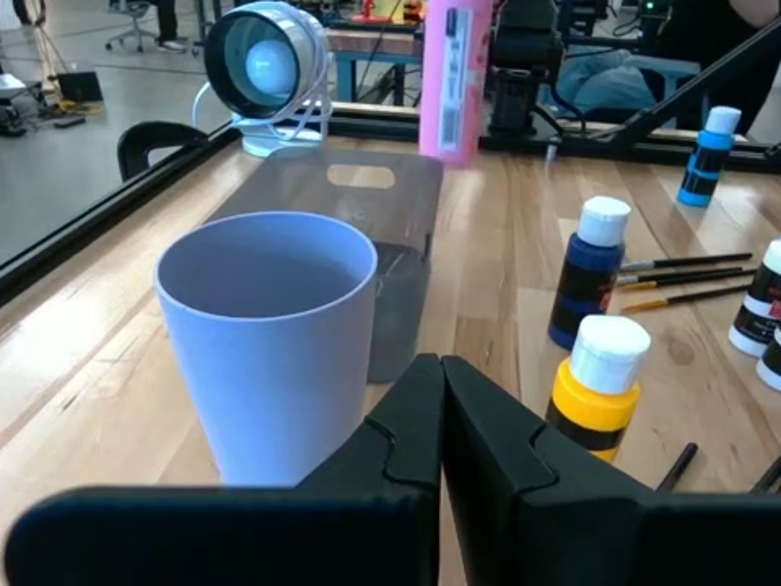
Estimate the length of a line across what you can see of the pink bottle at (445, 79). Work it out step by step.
Real size ≈ 4.6 cm
Opposite edges: (423, 77), (482, 83)
Apparent size = √((482 − 423)² + (83 − 77)²) = 59 px
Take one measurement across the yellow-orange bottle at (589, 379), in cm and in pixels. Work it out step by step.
Real size ≈ 3.2 cm
Opposite edges: (559, 370), (638, 396)
Apparent size = √((638 − 559)² + (396 − 370)²) = 83 px
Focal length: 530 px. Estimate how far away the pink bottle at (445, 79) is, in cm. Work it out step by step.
Distance from the camera = focal length × real size / apparent size = 530 × 4.6 / 59 = 41.3 cm
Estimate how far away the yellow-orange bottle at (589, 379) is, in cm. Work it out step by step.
Distance from the camera = focal length × real size / apparent size = 530 × 3.2 / 83 = 20.4 cm
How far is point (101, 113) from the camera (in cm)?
397.2
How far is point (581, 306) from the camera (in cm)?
33.6
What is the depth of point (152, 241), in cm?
46.4
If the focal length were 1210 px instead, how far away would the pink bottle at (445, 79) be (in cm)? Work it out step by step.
Distance from the camera = focal length × real size / apparent size = 1210 × 4.6 / 59 = 94.3 cm
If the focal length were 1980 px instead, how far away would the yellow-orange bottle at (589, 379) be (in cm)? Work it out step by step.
Distance from the camera = focal length × real size / apparent size = 1980 × 3.2 / 83 = 76.3 cm
